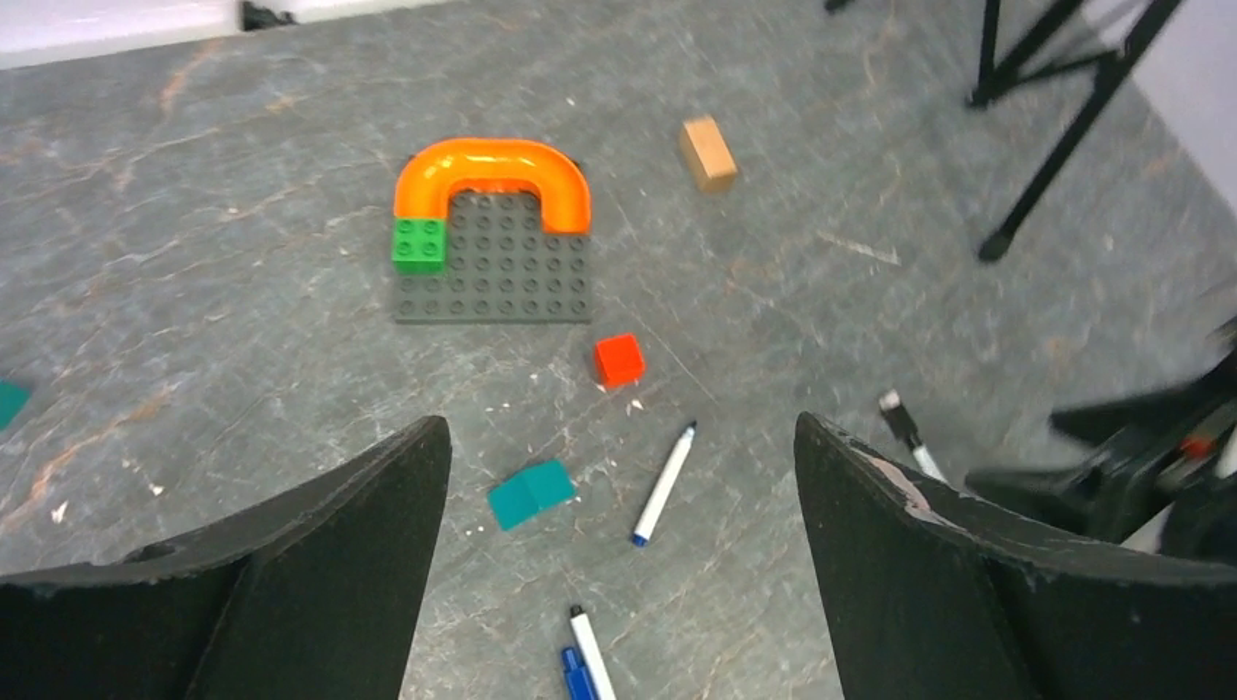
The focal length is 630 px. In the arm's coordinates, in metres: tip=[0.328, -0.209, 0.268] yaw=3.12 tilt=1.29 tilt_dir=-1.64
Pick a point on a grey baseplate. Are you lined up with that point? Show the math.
Grey baseplate: pixel (517, 280)
Going straight down, the gripper lands at: (561, 546)
Error right in the image ≈ -0.036 m
Error up in the image ≈ 0.169 m
Image right, in the arm's axes = (cos(yaw), sin(yaw)) = (cos(3.12), sin(3.12)) = (-1.000, 0.022)
Image up, in the arm's axes = (-sin(yaw), cos(yaw)) = (-0.022, -1.000)
Move = error right × image right + error up × image up = -0.036 × (-1.000, 0.022) + 0.169 × (-0.022, -1.000) = (0.032, -0.170) m
New position = tip + move = (0.328, -0.209) + (0.032, -0.170) = (0.360, -0.379) m
Distance to move = √(0.032² + (-0.170)²) = 0.173 m
Lined up (within 0.02 m)? 0.173 ≥ 0.02, so no
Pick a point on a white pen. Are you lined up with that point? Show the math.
White pen: pixel (680, 451)
Going straight down, the gripper lands at: (561, 546)
Error right in the image ≈ 0.074 m
Error up in the image ≈ 0.059 m
Image right, in the arm's axes = (cos(yaw), sin(yaw)) = (cos(3.12), sin(3.12)) = (-1.000, 0.022)
Image up, in the arm's axes = (-sin(yaw), cos(yaw)) = (-0.022, -1.000)
Move = error right × image right + error up × image up = 0.074 × (-1.000, 0.022) + 0.059 × (-0.022, -1.000) = (-0.075, -0.057) m
New position = tip + move = (0.328, -0.209) + (-0.075, -0.057) = (0.253, -0.266) m
Distance to move = √((-0.075)² + (-0.057)²) = 0.094 m
Lined up (within 0.02 m)? 0.094 ≥ 0.02, so no
